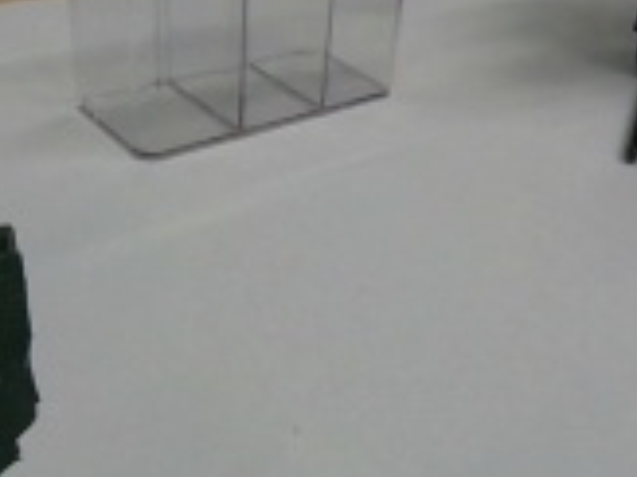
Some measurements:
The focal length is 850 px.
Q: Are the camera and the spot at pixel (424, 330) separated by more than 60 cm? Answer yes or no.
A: No.
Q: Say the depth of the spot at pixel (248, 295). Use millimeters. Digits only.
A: 259
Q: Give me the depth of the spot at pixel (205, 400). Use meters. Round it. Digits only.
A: 0.22
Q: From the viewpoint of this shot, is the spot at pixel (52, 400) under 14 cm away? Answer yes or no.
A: No.
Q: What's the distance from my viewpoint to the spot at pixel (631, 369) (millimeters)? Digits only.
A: 244
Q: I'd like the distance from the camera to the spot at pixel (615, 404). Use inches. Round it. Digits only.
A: 9
